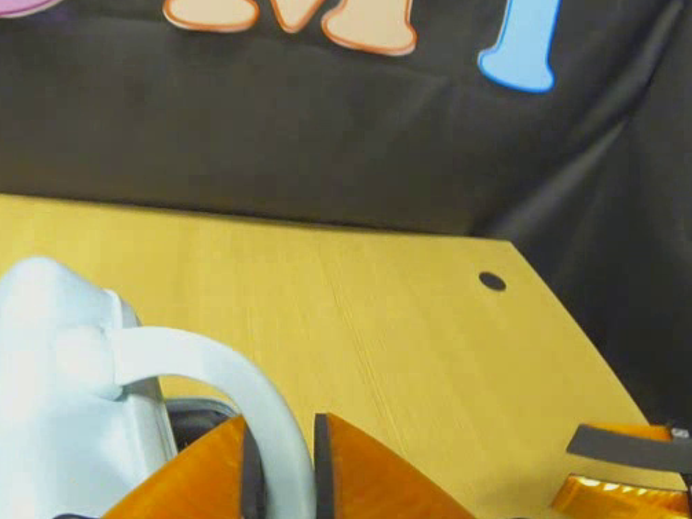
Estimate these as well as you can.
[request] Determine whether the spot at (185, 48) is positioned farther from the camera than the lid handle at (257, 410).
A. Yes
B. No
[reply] A. Yes
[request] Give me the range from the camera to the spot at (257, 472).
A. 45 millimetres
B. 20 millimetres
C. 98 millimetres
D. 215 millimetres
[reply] C. 98 millimetres
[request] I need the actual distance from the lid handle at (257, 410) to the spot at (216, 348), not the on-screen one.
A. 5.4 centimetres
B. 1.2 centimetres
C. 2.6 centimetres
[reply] C. 2.6 centimetres
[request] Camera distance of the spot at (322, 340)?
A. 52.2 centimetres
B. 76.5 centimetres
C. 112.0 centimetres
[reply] A. 52.2 centimetres
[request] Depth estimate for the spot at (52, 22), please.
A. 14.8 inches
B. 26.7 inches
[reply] A. 14.8 inches
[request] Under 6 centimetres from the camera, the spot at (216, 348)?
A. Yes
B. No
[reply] B. No
